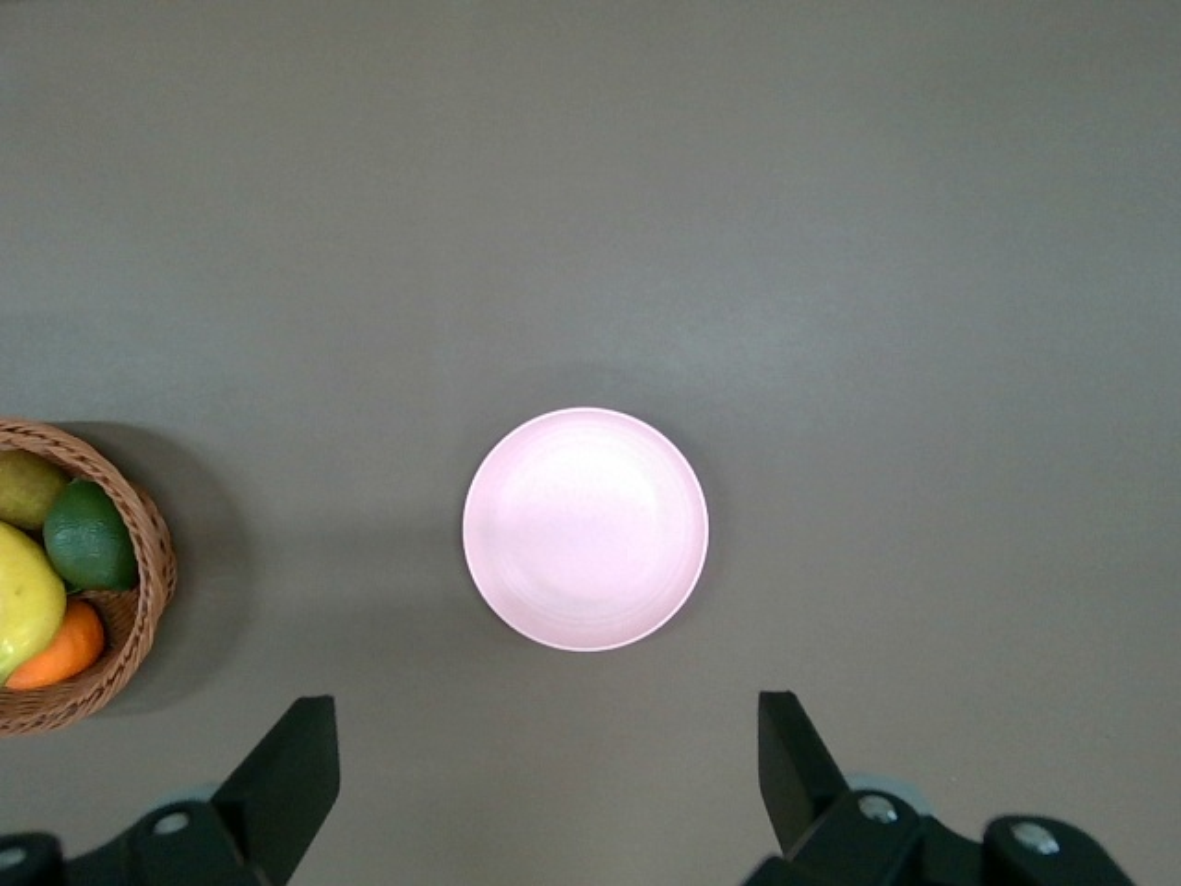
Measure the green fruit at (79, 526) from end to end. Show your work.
Real size ≈ 8.1 cm
Endpoints: (62, 492), (110, 588)
Size in pixels = √((110 − 62)² + (588 − 492)²) = 107 px
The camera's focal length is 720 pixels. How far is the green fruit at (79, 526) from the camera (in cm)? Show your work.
Depth = focal length × real size / size in pixels = 720 × 8.1 / 107 = 54.5 cm
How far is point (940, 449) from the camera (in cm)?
59.0
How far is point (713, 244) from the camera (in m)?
0.584
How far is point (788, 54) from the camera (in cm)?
57.6
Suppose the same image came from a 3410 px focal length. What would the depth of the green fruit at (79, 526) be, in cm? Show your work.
Depth = focal length × real size / size in pixels = 3410 × 8.1 / 107 = 258.1 cm
